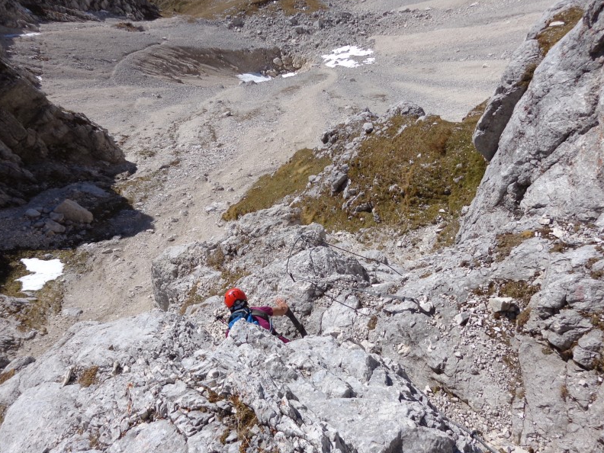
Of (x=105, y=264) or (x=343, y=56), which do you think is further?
(x=343, y=56)

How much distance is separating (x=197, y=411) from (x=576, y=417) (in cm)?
635

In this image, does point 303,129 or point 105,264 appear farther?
point 303,129

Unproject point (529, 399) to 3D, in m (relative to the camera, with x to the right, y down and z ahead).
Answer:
(4.29, 3.26, 7.38)

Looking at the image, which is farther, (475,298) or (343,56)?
(343,56)

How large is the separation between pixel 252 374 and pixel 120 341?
5.22m

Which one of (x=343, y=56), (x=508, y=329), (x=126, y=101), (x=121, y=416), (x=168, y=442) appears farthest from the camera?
(x=343, y=56)

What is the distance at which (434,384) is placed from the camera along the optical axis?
28.0ft

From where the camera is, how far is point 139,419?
647 cm

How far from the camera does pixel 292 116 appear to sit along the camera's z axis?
134ft

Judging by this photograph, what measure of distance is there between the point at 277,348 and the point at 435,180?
13.9 m

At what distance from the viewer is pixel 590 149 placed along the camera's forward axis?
10.6 m

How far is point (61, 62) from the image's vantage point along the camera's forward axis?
5270 centimetres

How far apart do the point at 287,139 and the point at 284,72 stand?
3466cm

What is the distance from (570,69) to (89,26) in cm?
7820

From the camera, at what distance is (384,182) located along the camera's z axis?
1998cm

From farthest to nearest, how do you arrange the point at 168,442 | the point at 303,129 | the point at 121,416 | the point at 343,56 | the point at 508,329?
the point at 343,56 > the point at 303,129 > the point at 508,329 > the point at 121,416 > the point at 168,442

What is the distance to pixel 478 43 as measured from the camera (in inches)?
1995

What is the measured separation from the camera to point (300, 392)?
21.6 feet

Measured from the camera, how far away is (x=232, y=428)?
5.56 metres

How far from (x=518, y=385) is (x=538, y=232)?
12.1ft

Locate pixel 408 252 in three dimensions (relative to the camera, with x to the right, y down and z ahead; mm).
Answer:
(4613, 1108, 16927)

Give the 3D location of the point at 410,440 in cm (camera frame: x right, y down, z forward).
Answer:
(159, 313, 570)
